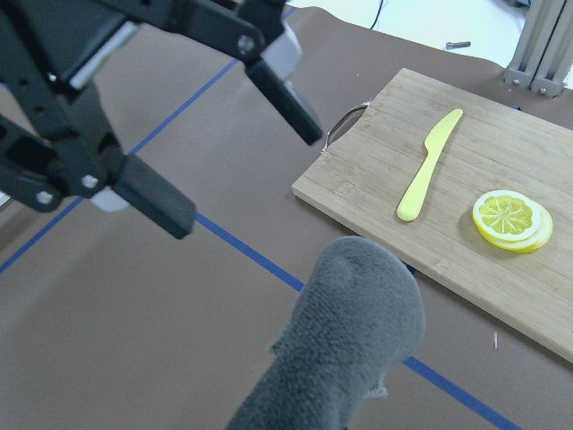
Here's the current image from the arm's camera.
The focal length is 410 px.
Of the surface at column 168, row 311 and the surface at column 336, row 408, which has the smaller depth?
the surface at column 336, row 408
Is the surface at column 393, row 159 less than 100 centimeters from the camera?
yes
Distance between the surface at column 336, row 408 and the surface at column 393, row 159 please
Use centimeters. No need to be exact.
approx. 36 centimeters
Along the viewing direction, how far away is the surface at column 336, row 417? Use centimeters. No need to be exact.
approx. 17 centimeters
